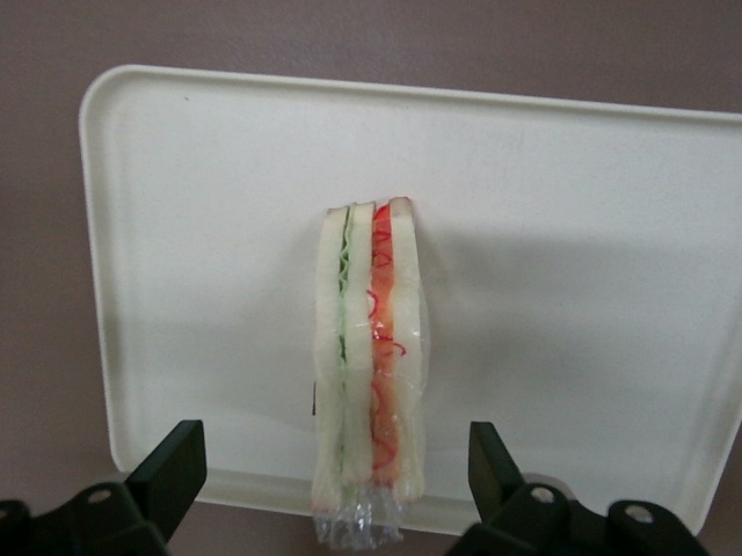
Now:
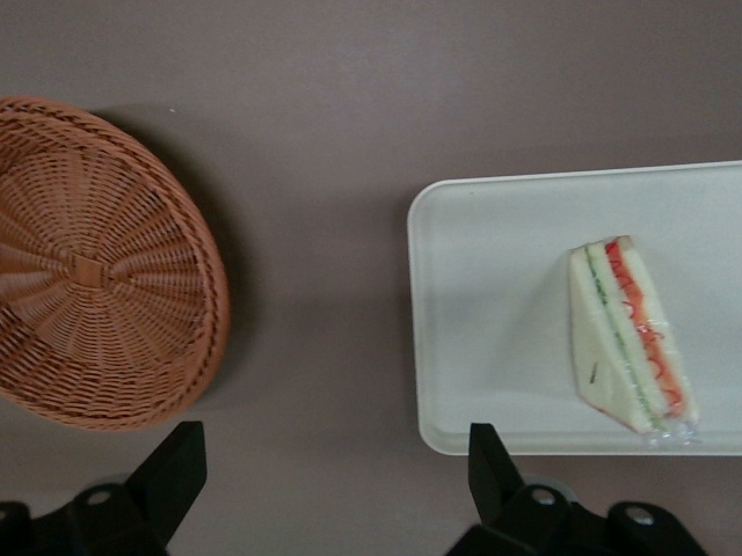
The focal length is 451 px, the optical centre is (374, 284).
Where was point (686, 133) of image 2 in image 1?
[499, 48]
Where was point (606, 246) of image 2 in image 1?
[376, 209]
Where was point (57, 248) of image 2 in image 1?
out of view
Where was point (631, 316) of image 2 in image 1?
[370, 314]
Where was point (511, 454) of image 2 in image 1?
[247, 503]
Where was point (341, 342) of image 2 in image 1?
[2, 307]
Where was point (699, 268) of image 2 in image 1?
[511, 263]
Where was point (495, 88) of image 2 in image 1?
out of view
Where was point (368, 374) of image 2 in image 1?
[45, 362]
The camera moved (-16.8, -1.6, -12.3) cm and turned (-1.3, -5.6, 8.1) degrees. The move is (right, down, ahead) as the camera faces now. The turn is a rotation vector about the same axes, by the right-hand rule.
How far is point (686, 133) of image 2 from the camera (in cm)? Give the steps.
Same point in image 1: (499, 48)
Lens distortion: small
Corrected for the turn = (499, 48) rotated by (1.3, 5.6, -8.1) degrees = (512, 8)
Parallax in x = 512 - 686 = -174 px
Pixels from centre = 512 - 374 = 138 px
Depth = (focal length * move right - pixels from centre * move ahead) / parallax = (451 * (-16.8) - 138 * (-12.3)) / (-174) = (-7576.8 - (-1697.4)) / (-174) = -5879.4 / (-174) = 33.8 cm
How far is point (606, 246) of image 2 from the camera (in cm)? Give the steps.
Same point in image 1: (376, 209)
Lens distortion: small
Corrected for the turn = (376, 209) rotated by (1.3, 5.6, -8.1) degrees = (409, 195)
Parallax in x = 409 - 606 = -197 px
Pixels from centre = 409 - 374 = 35 px
Depth = (focal length * move right - pixels from centre * move ahead) / parallax = (451 * (-16.8) - 35 * (-12.3)) / (-197) = (-7576.8 - (-430.5)) / (-197) = -7146.3 / (-197) = 36.3 cm
